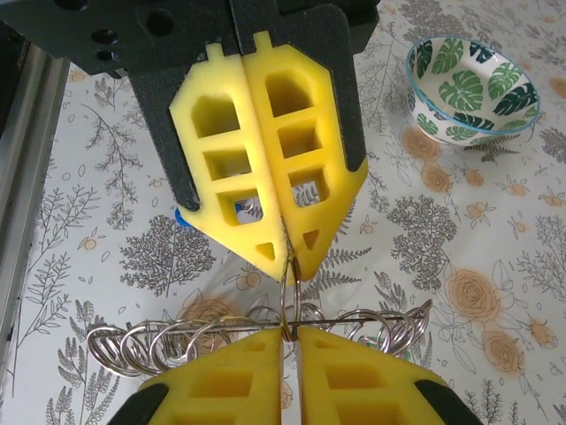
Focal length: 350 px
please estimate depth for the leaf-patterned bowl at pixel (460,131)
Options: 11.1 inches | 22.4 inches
11.1 inches
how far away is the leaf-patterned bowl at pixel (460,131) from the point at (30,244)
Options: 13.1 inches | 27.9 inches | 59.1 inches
13.1 inches
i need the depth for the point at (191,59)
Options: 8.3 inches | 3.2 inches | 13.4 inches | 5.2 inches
3.2 inches
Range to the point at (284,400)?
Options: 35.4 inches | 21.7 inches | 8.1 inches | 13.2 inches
8.1 inches
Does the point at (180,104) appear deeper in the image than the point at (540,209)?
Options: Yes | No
No
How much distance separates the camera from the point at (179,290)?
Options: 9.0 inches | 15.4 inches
9.0 inches
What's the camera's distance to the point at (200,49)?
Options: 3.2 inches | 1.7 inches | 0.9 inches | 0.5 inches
3.2 inches
